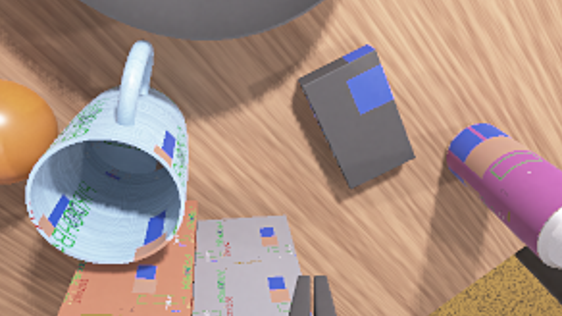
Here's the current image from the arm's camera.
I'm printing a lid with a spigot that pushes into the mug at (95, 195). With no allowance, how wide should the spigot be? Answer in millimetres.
76 millimeters

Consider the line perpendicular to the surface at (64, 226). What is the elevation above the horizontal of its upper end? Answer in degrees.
0 deg

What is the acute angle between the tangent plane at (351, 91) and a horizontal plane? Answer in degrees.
0 deg

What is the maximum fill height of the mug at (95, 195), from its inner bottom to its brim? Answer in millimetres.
104 millimeters

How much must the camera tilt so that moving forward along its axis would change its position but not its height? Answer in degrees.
64 deg

